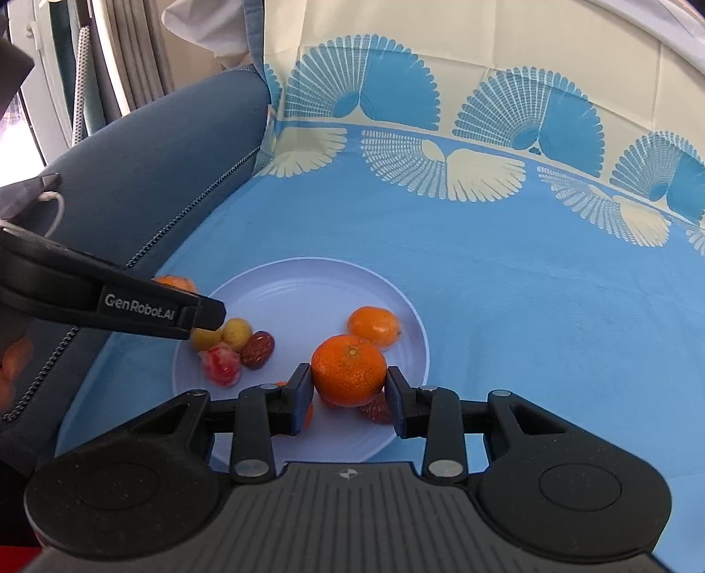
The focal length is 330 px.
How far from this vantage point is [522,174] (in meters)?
0.447

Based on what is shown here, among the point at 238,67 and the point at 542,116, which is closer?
the point at 542,116

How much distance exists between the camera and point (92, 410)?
21.2 centimetres

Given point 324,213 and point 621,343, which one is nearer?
point 621,343

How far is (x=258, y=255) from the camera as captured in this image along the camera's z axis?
35.4cm

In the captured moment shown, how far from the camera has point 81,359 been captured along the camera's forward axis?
8.93 inches

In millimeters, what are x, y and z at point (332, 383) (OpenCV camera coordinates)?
(-7, 36, 132)

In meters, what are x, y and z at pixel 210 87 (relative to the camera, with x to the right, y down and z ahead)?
(-0.229, -0.341, 0.425)

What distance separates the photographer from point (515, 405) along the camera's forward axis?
0.270 ft

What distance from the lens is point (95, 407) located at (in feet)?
0.704

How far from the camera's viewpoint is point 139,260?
307 millimetres

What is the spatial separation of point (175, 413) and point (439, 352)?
0.223 m

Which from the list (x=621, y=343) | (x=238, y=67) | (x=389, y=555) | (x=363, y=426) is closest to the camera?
(x=389, y=555)

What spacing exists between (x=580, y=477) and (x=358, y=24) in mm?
595

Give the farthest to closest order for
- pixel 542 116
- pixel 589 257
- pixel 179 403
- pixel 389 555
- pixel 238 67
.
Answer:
pixel 238 67 > pixel 542 116 > pixel 589 257 > pixel 179 403 > pixel 389 555

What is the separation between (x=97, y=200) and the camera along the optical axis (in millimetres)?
245

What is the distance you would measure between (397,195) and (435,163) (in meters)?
0.109

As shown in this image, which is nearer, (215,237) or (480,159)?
(215,237)

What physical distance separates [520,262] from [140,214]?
421mm

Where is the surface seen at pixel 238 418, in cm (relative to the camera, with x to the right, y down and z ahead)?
(-2.9, 3.1, 7.7)

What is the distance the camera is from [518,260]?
33.2 cm

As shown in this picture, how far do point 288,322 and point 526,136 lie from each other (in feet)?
1.554

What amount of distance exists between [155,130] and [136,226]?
0.439ft
